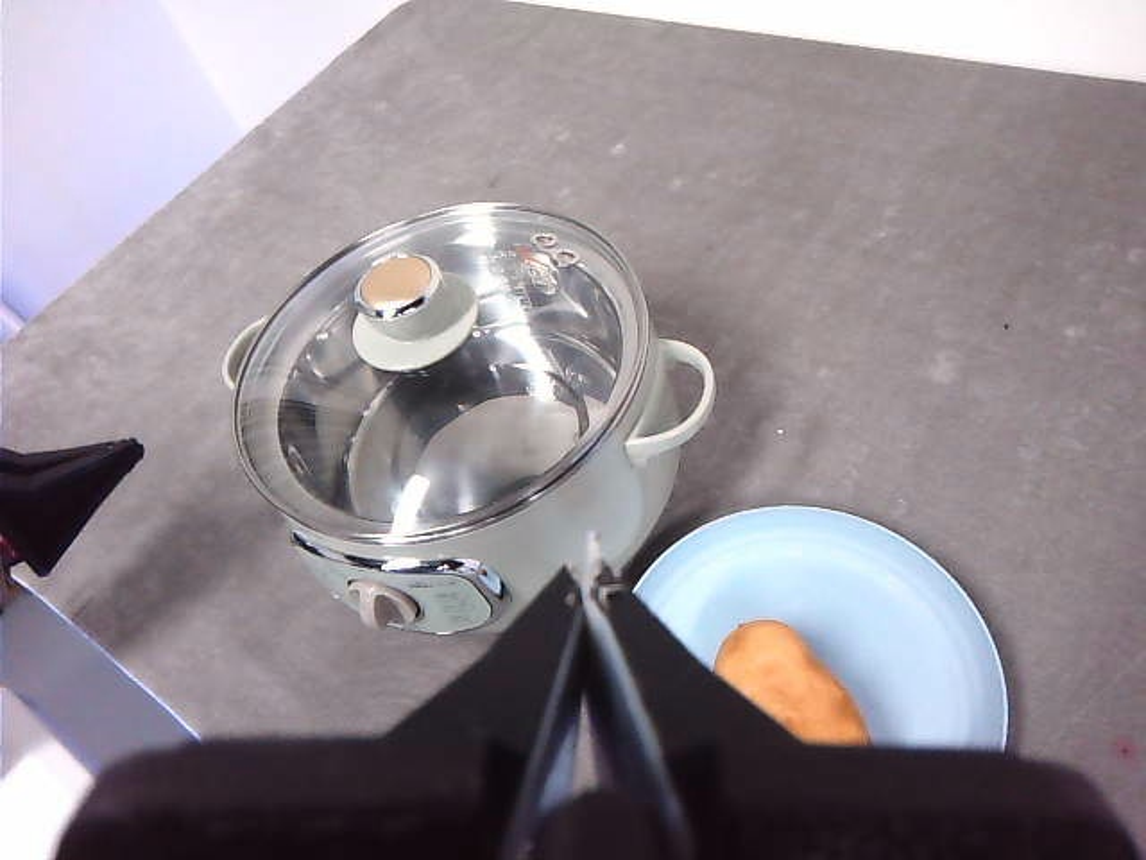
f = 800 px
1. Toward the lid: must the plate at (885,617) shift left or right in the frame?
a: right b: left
b
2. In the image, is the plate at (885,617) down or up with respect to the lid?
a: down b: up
a
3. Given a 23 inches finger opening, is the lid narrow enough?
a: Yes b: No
a
